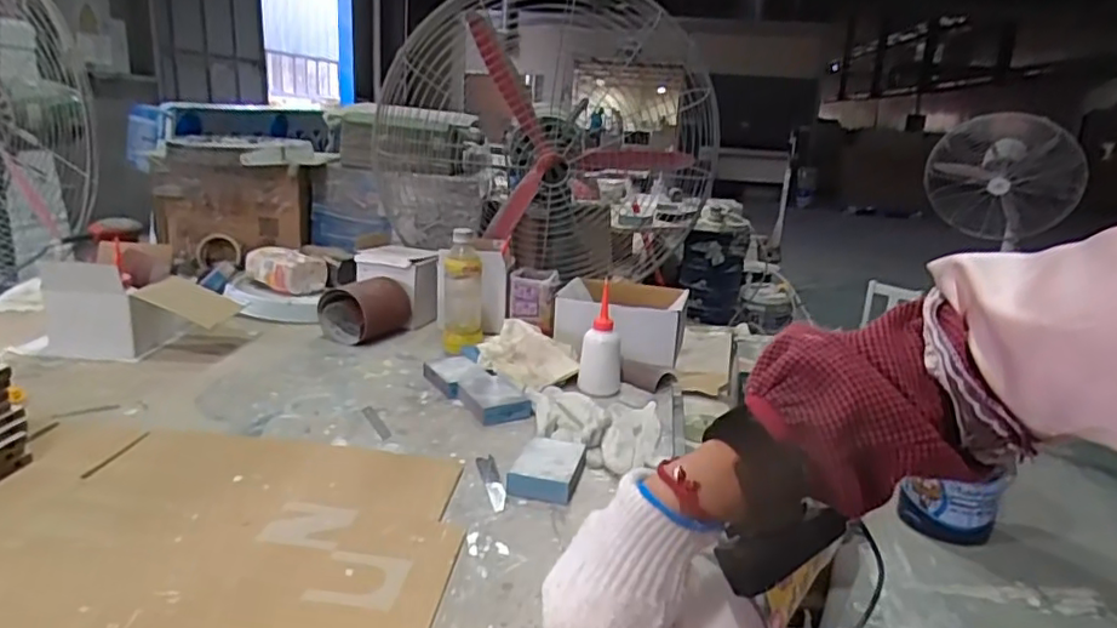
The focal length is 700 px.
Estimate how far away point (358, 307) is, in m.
1.203
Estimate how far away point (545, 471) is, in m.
0.781
